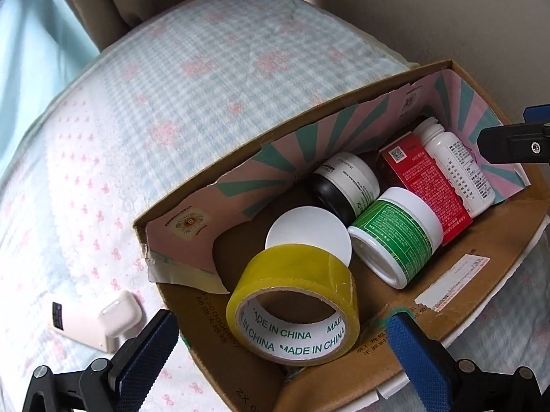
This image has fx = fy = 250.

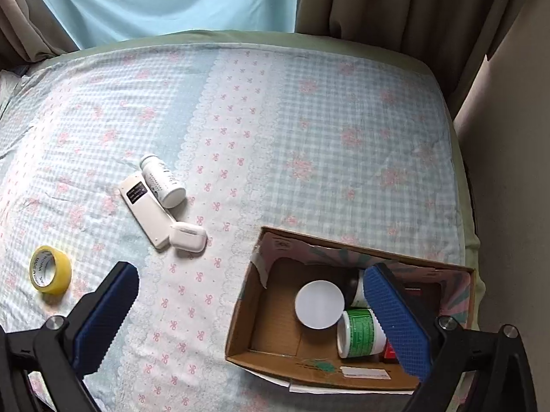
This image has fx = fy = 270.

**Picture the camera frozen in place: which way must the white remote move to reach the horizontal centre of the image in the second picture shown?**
right

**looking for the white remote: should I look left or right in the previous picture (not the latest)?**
left

